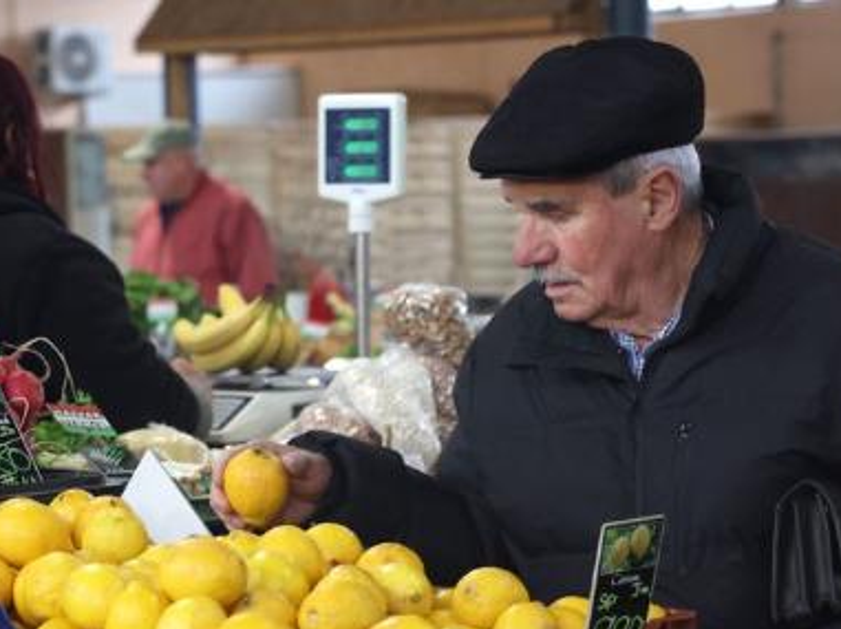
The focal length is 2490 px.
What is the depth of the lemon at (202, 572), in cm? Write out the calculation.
Endpoints: (156, 572), (247, 572)
Actual size ≈ 10.6 cm
Size in pixels = 247 − 156 = 91 px
Distance = focal length × actual size / size in pixels = 2490 × 10.6 / 91 = 290.0 cm
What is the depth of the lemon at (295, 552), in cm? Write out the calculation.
Endpoints: (266, 531), (327, 569)
Actual size ≈ 8.9 cm
Size in pixels = √((327 − 266)² + (569 − 531)²) = 72 px
Distance = focal length × actual size / size in pixels = 2490 × 8.9 / 72 = 307.8 cm
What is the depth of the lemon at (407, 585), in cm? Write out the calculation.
Endpoints: (374, 580), (428, 580)
Actual size ≈ 6.7 cm
Size in pixels = 428 − 374 = 54 px
Distance = focal length × actual size / size in pixels = 2490 × 6.7 / 54 = 308.9 cm
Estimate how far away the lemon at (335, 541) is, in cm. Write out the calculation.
Endpoints: (306, 529), (364, 548)
Actual size ≈ 8.1 cm
Size in pixels = √((364 − 306)² + (548 − 529)²) = 61 px
Distance = focal length × actual size / size in pixels = 2490 × 8.1 / 61 = 330.6 cm
